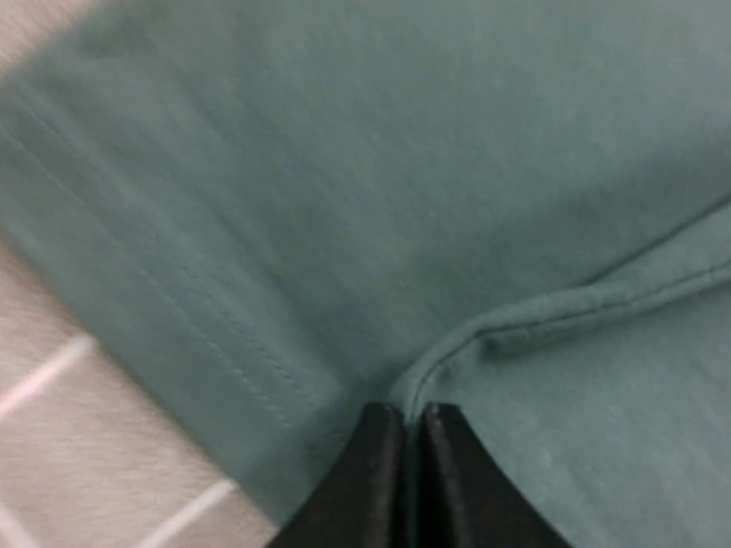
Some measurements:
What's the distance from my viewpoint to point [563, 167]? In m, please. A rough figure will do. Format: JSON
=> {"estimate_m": 0.13}
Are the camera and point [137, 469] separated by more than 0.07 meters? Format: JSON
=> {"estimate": true}
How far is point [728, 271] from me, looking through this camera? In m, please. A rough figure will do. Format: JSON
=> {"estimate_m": 0.13}
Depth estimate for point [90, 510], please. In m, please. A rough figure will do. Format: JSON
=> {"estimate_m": 0.15}
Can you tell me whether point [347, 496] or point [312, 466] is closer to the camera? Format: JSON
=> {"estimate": "point [347, 496]"}
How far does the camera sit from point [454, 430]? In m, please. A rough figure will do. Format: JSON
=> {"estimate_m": 0.10}
